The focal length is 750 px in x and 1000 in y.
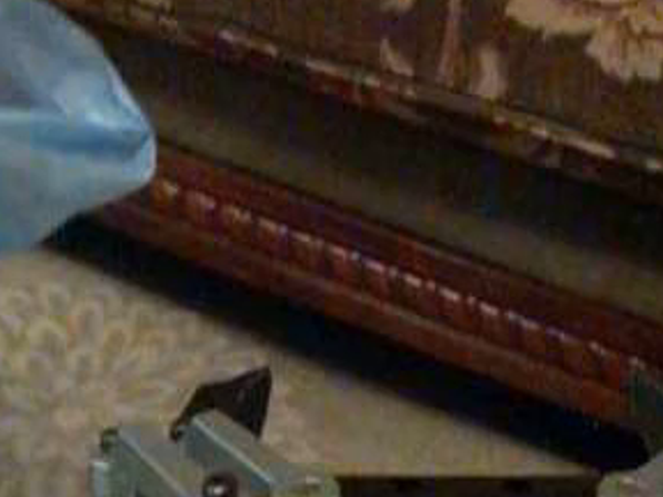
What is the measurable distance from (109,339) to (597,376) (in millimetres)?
508

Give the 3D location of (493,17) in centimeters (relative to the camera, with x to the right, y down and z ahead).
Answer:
(13.8, -14.7, 61.4)

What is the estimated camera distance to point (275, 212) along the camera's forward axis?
0.793 meters

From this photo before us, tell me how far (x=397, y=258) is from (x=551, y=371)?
0.175 m

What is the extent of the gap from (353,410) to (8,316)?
368mm

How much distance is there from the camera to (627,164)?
0.605 metres

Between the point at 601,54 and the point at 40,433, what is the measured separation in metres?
0.539

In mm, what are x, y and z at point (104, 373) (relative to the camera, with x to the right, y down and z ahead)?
(-222, 91, 779)

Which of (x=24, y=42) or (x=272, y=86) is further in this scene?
(x=272, y=86)

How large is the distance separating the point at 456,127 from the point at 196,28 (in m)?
0.249

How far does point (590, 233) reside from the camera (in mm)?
710

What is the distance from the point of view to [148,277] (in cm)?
95.4

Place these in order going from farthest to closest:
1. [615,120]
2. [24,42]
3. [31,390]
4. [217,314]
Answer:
[217,314]
[31,390]
[615,120]
[24,42]

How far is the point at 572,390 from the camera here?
0.736 metres

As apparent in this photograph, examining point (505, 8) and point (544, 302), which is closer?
point (505, 8)

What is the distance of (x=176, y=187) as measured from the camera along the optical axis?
2.675 ft

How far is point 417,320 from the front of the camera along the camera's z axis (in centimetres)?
76.2

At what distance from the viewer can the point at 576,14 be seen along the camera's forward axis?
1.965 feet

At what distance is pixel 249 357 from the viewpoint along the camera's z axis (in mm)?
864

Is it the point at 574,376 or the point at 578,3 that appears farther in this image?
the point at 574,376

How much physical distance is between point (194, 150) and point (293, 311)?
0.729 ft

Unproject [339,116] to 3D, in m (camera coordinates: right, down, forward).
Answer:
(0.010, -0.101, 0.754)

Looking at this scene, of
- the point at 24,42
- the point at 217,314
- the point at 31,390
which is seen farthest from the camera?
the point at 217,314
